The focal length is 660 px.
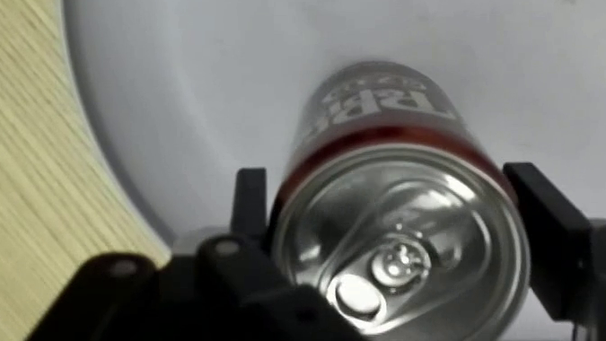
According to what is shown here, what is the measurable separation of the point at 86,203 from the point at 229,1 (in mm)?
100

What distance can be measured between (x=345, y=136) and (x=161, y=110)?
112 mm

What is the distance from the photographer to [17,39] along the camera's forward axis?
0.246 meters

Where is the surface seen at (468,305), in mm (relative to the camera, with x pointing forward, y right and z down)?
(146, 36, 29)

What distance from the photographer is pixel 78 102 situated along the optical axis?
232 mm

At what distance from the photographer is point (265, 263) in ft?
0.374

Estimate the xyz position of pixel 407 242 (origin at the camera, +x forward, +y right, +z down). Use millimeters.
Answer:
(144, 22, 15)

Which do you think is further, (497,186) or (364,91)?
(364,91)

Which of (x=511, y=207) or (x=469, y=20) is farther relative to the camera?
(x=469, y=20)

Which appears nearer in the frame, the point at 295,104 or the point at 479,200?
the point at 479,200

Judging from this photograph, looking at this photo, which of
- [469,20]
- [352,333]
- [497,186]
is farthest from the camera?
[469,20]

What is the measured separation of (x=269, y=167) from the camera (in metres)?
0.245

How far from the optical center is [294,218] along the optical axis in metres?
0.145

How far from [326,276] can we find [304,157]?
0.028m

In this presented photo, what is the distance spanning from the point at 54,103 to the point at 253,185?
0.429 ft

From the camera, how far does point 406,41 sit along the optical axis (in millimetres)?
230

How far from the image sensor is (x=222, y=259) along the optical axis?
11.5 cm

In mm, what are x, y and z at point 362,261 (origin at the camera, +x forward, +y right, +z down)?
(145, 13, 20)

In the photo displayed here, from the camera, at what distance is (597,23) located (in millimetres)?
223

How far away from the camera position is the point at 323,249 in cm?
14.6

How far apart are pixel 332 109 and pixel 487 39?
8.0 centimetres

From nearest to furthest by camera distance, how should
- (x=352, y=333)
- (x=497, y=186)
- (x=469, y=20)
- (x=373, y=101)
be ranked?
(x=352, y=333) < (x=497, y=186) < (x=373, y=101) < (x=469, y=20)

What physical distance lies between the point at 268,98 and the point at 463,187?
0.113 m
